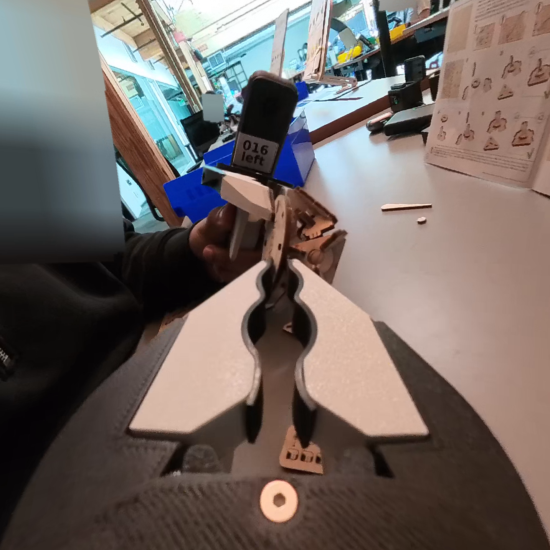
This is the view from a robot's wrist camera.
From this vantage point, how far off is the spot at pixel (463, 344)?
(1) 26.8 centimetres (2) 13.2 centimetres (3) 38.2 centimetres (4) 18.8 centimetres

4

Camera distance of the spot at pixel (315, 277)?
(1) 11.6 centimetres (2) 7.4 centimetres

1

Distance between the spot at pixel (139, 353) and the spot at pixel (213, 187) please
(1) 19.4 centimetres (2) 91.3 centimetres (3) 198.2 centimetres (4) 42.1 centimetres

1

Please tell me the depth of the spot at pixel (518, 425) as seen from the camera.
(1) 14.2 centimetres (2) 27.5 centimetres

1

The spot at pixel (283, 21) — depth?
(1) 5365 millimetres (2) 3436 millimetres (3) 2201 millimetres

3

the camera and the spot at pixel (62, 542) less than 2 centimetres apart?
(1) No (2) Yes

1

